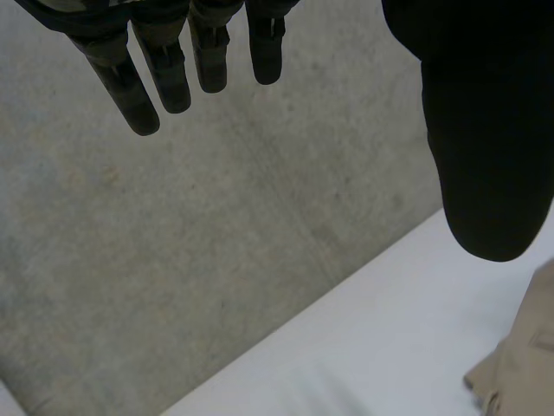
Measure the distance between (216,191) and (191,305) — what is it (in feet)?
0.71

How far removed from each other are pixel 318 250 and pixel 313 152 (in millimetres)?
198

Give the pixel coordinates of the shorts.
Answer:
(519,365)

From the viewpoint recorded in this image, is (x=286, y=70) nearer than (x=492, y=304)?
No

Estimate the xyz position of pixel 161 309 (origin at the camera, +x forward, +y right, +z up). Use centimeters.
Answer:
(61.7, -21.2, -18.0)

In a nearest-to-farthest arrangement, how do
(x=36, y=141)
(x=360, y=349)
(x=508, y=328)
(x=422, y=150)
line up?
(x=508, y=328) < (x=360, y=349) < (x=36, y=141) < (x=422, y=150)

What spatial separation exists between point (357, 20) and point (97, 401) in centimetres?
89.3

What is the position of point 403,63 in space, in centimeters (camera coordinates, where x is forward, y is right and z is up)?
(74.1, 27.6, 32.3)

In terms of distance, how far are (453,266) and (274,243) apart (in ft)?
1.03

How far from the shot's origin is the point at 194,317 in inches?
24.76

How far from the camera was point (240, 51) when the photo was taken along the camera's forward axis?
26.07 inches

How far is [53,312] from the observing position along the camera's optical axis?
58.0 cm

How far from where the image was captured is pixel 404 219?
73.0 cm

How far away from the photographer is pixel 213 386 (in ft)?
1.92

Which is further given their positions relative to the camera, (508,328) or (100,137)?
(100,137)

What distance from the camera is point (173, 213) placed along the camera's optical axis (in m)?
0.63

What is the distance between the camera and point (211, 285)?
2.092ft

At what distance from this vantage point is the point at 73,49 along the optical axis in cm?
59.5
